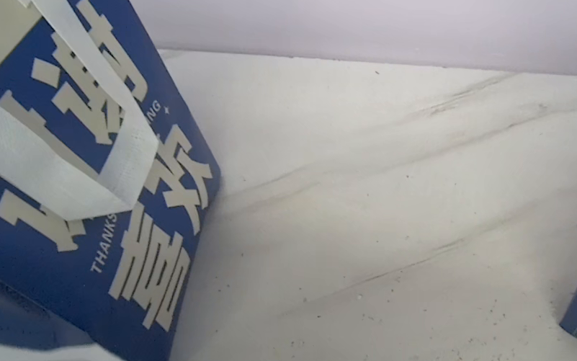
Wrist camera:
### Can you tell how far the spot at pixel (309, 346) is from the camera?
13.4 in

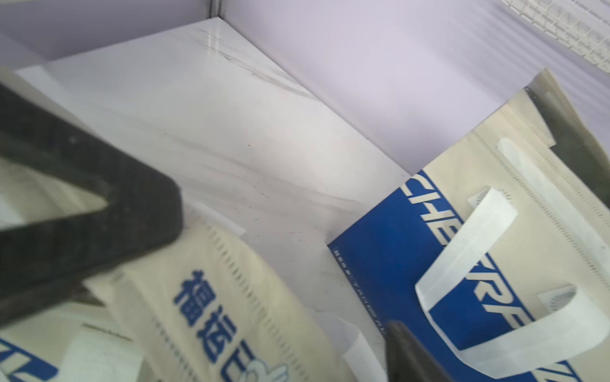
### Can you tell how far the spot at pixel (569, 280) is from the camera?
8.1 in

